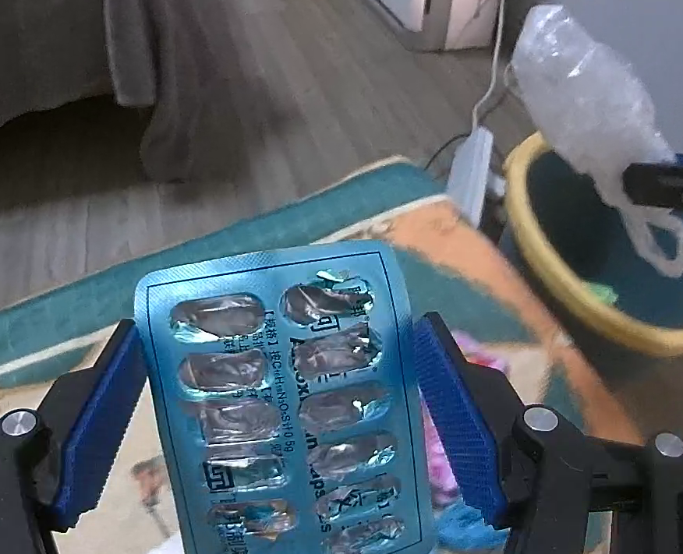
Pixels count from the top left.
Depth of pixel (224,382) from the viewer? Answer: The camera sees pixel (224,382) at a depth of 4in.
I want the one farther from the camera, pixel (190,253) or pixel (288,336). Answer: Between pixel (190,253) and pixel (288,336), the object deeper in the scene is pixel (190,253).
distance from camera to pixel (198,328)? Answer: Looking through the camera, pixel (198,328) is about 4in away.
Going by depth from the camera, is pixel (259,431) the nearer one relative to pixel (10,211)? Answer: yep
